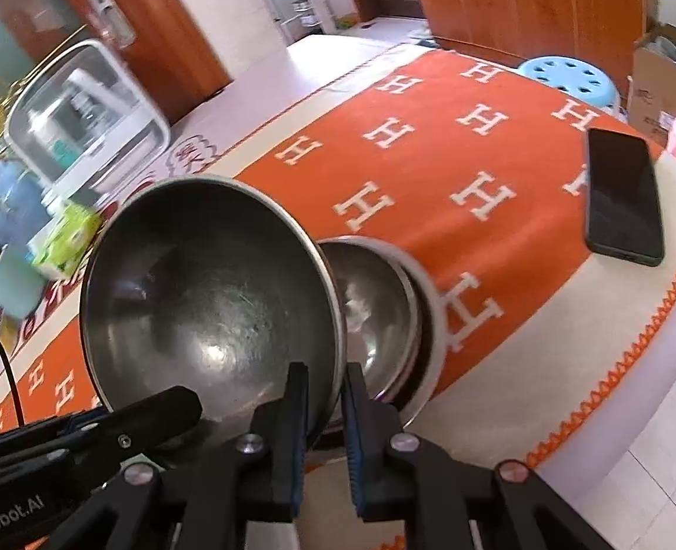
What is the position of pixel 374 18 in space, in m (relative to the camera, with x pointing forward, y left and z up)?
(2.731, -0.370, 2.389)

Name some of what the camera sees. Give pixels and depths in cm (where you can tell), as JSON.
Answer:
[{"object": "black phone", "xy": [623, 198], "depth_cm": 23.0}, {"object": "clear white box", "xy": [85, 121]}]

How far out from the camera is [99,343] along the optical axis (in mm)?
134

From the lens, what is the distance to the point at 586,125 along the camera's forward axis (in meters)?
0.295

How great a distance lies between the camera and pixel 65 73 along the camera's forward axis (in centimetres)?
43.4

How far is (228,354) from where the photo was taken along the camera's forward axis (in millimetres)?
149

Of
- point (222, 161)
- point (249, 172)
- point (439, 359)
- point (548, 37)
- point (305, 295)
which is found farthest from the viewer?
point (548, 37)

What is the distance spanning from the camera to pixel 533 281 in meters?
0.236

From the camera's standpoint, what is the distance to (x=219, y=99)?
66.6 centimetres

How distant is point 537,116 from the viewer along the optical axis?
325 millimetres

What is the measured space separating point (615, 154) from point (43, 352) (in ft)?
2.557

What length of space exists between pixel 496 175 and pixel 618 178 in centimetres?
12.0

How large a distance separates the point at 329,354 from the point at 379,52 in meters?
0.583

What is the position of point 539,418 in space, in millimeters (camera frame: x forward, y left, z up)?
(186, -127, -89)

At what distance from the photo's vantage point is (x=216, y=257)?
0.146 m

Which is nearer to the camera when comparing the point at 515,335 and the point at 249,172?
the point at 515,335

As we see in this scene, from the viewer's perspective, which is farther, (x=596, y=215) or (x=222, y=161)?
(x=222, y=161)

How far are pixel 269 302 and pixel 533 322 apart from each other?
0.597 feet
